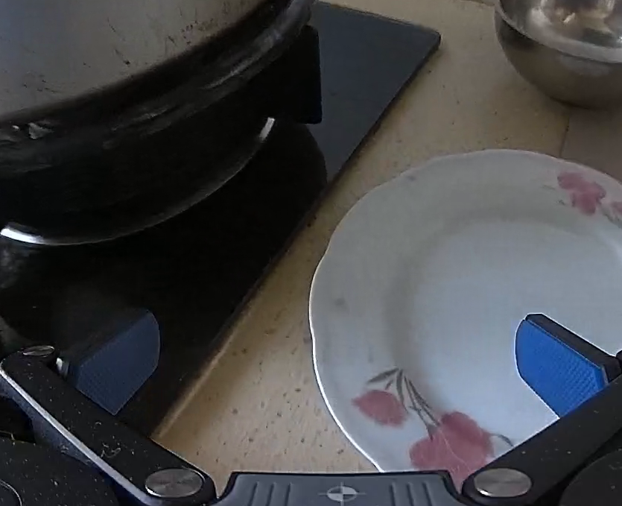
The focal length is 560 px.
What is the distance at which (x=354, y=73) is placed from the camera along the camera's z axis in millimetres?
317

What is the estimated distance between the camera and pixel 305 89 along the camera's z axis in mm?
252

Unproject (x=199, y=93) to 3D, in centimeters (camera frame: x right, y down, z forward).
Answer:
(-4.0, -5.6, 18.9)

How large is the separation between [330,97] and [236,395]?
6.96 inches

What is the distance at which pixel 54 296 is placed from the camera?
0.756ft

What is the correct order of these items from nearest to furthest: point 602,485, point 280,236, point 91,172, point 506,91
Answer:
point 602,485, point 91,172, point 280,236, point 506,91

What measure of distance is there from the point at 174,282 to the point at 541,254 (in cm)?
15.9

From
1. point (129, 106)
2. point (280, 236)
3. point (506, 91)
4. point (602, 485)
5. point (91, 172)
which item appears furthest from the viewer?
point (506, 91)

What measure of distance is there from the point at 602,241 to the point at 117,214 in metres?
0.22

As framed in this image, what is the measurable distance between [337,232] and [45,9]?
142 mm

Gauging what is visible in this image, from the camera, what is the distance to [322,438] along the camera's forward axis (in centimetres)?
19.5

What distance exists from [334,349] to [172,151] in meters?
0.10

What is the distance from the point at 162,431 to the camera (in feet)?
0.65

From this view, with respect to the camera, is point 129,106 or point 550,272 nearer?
point 129,106

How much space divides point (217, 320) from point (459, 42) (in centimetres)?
25.0

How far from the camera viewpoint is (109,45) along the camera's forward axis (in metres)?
0.16

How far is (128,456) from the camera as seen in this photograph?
70 mm

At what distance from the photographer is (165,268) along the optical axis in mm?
238

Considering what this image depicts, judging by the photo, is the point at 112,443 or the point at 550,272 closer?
the point at 112,443

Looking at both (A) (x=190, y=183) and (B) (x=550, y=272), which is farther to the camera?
(A) (x=190, y=183)

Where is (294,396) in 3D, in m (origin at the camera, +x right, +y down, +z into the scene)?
(-0.007, 0.055, 0.206)

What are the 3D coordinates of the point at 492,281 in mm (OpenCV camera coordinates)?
(74, 13, 220)

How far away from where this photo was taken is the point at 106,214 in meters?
0.24
